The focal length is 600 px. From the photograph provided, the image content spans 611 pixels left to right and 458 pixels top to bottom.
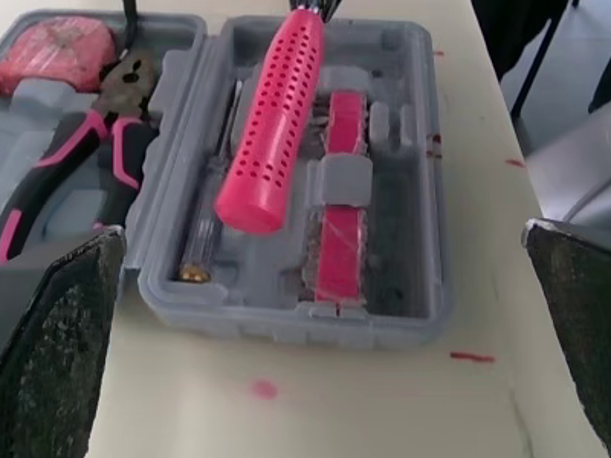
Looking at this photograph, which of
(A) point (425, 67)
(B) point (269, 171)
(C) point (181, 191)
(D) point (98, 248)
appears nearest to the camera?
(D) point (98, 248)

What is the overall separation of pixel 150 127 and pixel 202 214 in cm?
6.2

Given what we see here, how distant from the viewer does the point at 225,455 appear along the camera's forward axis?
0.21 m

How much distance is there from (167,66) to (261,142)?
129 mm

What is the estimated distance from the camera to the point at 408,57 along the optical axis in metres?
0.31

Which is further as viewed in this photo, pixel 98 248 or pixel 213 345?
pixel 213 345

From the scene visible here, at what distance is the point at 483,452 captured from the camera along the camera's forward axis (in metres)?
0.21

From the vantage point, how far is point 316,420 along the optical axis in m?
0.21

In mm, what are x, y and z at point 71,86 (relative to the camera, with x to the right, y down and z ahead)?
(-122, -74, 303)

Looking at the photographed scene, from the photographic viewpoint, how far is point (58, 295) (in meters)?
0.07

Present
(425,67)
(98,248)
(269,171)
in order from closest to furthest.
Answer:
(98,248), (269,171), (425,67)

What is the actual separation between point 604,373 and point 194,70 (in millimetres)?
259

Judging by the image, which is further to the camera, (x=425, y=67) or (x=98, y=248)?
(x=425, y=67)

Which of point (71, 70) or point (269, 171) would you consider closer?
point (269, 171)

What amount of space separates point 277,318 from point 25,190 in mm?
123

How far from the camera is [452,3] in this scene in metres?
0.38

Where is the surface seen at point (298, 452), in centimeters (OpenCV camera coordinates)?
(-0.3, 7.5, 20.9)

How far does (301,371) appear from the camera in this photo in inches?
8.92

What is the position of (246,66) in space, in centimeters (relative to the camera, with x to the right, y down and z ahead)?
(-3.2, -8.8, 32.1)

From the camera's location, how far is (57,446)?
71mm

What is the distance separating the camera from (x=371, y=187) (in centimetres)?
26.5

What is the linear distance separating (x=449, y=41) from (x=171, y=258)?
0.22 metres

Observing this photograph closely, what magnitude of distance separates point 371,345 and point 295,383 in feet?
0.10
